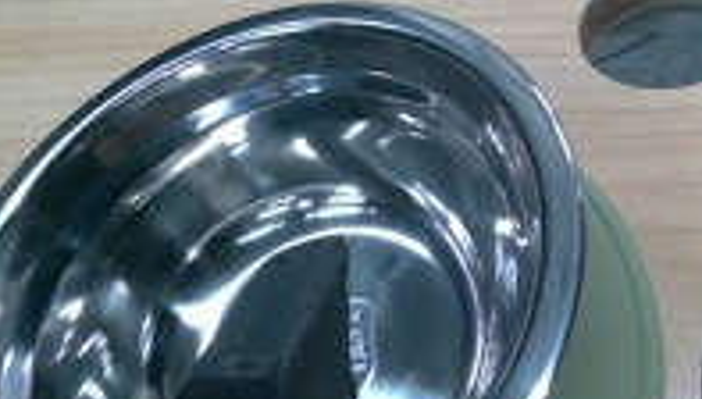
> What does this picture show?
A shiny metal bowl sits tilted beside or over a green rounded item on a light wood-grain surface, with a dark angular shape in front of the bowl and a round opening at the top right.
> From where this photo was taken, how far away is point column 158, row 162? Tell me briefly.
It's about 7.6 inches away.
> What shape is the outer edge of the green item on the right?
curved, like part of a circle
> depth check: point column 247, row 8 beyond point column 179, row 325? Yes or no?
yes
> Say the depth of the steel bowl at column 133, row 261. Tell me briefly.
It's roughly 7.6 inches from the lens.
